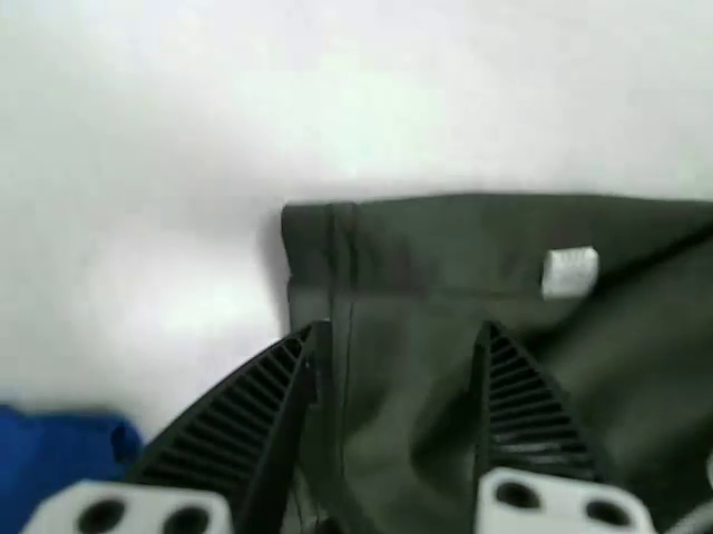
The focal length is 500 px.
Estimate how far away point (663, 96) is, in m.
0.127
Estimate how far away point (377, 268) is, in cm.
14.4
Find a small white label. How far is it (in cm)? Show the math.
Position in the image: (570, 273)
Edges: (544, 274), (597, 271)
Span in pixels = √((597 - 544)² + (274 - 271)²) = 53 px
Actual span ≈ 1.5 cm
Distance = focal length · actual span / span in pixels = 500 · 1.5 / 53 = 14.2 cm
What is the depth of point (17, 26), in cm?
12.2
